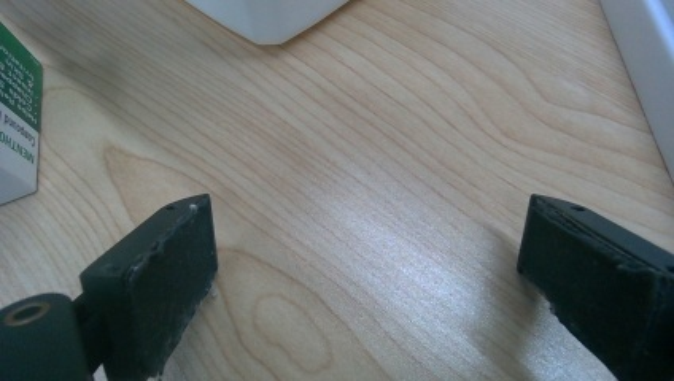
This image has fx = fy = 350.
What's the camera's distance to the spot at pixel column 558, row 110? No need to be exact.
~13 centimeters
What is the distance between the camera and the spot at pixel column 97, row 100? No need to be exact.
~13 centimeters
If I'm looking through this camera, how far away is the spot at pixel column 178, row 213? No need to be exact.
~8 centimeters
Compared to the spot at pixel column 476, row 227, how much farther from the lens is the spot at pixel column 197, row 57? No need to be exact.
~3 centimeters
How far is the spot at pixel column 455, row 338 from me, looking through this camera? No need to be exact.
~9 centimeters
